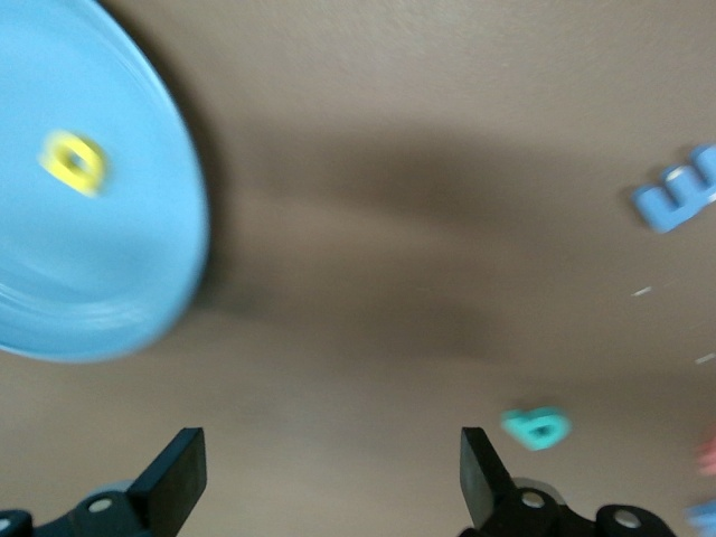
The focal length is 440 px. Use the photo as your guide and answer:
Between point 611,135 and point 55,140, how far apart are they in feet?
0.861

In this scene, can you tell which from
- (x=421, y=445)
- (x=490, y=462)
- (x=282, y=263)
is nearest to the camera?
(x=490, y=462)

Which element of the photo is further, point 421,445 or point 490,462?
point 421,445

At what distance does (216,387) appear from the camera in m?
0.273

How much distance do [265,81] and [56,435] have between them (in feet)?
0.942

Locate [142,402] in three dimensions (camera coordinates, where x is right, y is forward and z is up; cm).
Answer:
(-14.4, 28.3, -8.5)

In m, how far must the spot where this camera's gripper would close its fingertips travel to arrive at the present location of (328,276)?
0.092

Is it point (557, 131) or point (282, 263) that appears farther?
point (282, 263)

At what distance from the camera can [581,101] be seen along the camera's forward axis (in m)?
0.188

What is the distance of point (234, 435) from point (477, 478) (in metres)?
0.206

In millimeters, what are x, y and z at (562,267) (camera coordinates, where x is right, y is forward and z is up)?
(102, 220, 3)

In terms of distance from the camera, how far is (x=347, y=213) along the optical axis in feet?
0.715

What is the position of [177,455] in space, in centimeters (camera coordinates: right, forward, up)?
(-5.5, 12.8, -5.4)

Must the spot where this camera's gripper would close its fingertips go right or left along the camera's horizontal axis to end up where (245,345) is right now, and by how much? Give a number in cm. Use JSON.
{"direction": "left", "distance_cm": 5.8}

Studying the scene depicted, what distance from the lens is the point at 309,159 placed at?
209 millimetres

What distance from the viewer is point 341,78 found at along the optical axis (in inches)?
7.60

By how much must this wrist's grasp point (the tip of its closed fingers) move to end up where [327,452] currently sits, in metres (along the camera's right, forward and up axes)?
(-0.012, 0.122, -0.057)

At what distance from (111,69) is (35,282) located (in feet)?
0.429

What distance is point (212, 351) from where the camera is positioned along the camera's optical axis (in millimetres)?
261

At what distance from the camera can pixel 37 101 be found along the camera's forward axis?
20.4 cm

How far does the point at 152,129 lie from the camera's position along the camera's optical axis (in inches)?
7.85

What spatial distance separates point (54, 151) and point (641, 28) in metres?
0.269

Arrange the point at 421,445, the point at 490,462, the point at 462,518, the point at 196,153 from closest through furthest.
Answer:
the point at 490,462 < the point at 196,153 < the point at 421,445 < the point at 462,518

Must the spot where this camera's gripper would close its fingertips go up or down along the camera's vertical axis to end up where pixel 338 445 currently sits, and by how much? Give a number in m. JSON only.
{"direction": "down", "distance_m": 0.051}

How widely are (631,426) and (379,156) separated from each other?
0.715 feet

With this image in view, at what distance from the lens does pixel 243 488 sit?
1.011 ft

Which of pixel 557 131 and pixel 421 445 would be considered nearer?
pixel 557 131
